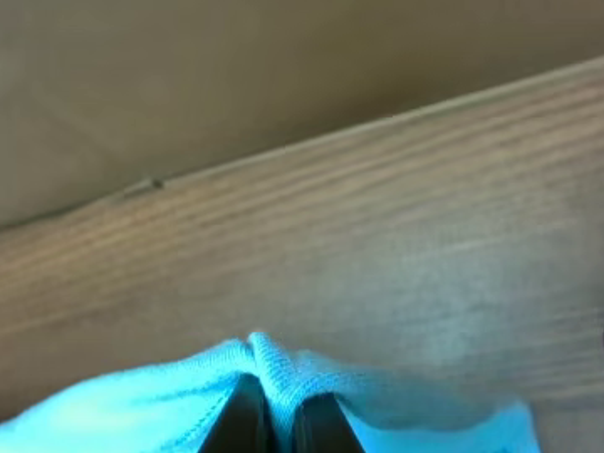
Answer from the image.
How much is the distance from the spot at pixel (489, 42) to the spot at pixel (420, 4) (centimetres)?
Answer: 5.7 centimeters
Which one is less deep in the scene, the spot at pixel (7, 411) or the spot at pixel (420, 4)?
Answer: the spot at pixel (420, 4)
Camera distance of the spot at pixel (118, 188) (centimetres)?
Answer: 37.5 centimeters
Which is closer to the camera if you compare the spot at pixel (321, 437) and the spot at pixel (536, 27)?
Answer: the spot at pixel (321, 437)
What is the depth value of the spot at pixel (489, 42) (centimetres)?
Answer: 29.4 centimeters
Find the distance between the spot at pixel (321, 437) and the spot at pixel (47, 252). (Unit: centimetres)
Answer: 35.6 centimeters
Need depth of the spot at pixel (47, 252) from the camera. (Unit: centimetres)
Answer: 37.6 centimeters
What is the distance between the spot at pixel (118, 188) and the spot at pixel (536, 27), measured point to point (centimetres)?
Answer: 27.9 centimeters
